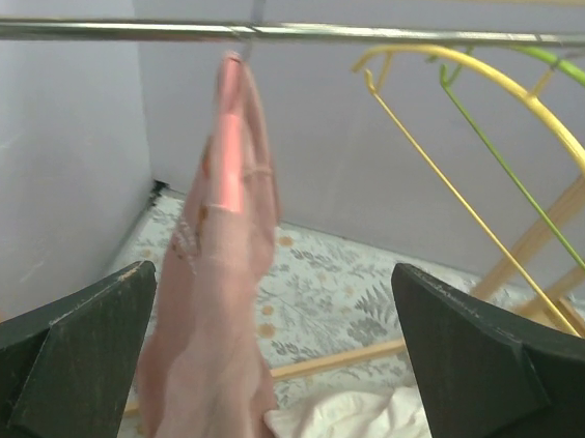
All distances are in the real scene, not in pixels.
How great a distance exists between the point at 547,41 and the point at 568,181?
539 mm

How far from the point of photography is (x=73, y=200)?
590 mm

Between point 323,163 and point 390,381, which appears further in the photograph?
point 323,163

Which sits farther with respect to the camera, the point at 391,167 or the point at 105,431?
the point at 391,167

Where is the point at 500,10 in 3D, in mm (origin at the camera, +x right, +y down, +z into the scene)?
(273, -274, 542)

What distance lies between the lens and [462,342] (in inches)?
3.78

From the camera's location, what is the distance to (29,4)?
0.410 metres

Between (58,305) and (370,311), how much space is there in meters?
0.713

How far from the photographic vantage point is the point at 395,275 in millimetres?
150

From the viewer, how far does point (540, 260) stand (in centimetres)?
84.7

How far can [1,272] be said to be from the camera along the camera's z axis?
1.573 ft

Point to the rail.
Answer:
(420, 32)

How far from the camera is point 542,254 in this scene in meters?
0.834

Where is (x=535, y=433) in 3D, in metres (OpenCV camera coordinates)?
(0.042, 0.037, 0.070)

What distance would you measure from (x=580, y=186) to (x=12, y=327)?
0.534 meters

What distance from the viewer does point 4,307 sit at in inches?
19.68

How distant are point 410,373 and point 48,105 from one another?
67.1cm

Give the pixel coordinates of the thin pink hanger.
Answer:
[230,141]

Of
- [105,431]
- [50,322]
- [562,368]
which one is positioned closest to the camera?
[562,368]
